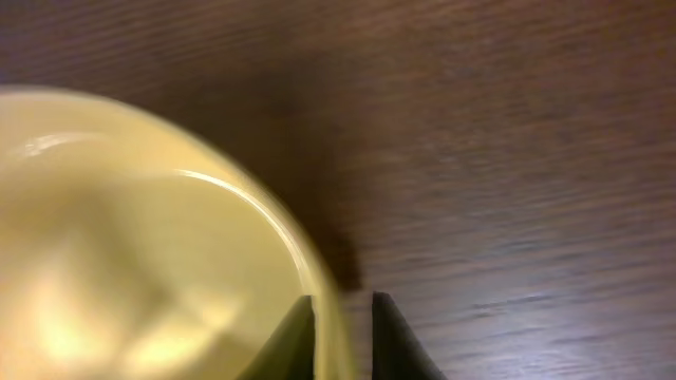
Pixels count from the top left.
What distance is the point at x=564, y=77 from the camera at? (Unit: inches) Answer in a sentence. From the lens, the point at x=564, y=77 is about 3.8 in away.
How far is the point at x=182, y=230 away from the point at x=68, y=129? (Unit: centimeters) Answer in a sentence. The point at x=68, y=129 lies at a distance from the point at x=182, y=230 of about 4.6 cm.
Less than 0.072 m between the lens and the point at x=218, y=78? nope
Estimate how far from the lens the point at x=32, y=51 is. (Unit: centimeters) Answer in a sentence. Seen from the camera, the point at x=32, y=51 lies at a depth of 10.9 cm.
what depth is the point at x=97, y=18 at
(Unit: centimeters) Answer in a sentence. Along the camera's viewing axis, the point at x=97, y=18 is 10.7 cm out.
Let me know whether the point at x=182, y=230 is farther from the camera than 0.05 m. yep
